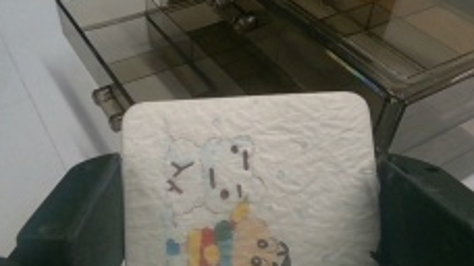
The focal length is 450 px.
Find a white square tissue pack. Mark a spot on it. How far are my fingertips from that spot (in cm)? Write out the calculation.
Where the fingertips would meet: pixel (247, 188), depth ≈ 11.2 cm
White square tissue pack: pixel (250, 167), depth ≈ 9.0 cm
Ahead = object depth − fingertip depth = 9.0 − 11.2 = -2.2 cm
Right of the fingertips ≈ -0.1 cm
Down from the fingertips ≈ -0.5 cm
Total distance = √(ahead² + right² + down²) = √((-2.2)² + (-0.1)² + (-0.5)²) = 2.3 cm
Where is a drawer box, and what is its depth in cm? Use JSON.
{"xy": [240, 11], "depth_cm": 24.7}
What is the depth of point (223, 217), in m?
0.09
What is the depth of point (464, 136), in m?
0.22
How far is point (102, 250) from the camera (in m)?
0.08
